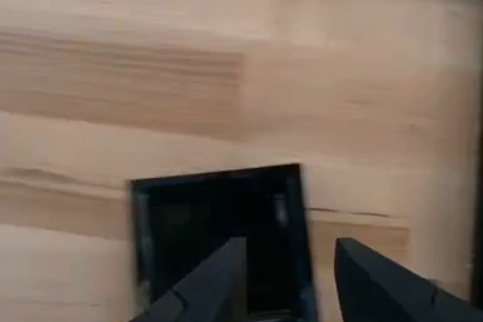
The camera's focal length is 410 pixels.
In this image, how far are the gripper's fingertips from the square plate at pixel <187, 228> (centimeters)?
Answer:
5.4 centimeters in a straight line.
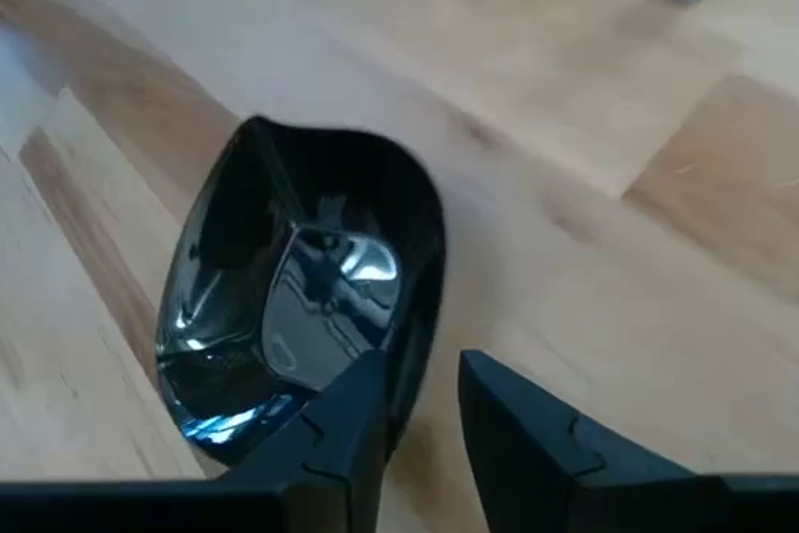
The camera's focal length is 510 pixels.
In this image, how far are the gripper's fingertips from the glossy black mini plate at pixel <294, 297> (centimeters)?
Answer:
4.7 centimeters in a straight line.
